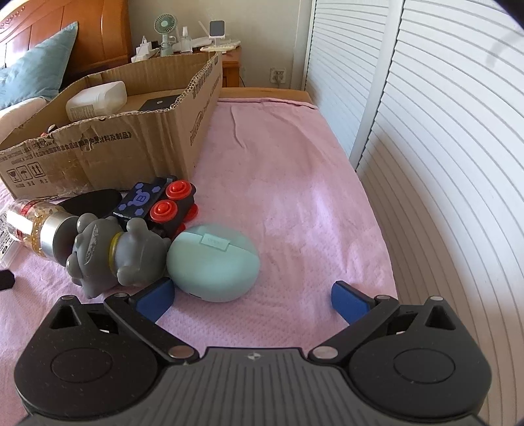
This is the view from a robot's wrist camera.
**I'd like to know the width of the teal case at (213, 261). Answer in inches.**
2.2

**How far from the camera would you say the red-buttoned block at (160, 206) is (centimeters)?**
15.6

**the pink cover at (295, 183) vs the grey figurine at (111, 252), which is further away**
pink cover

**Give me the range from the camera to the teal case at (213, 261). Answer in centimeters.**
13.7

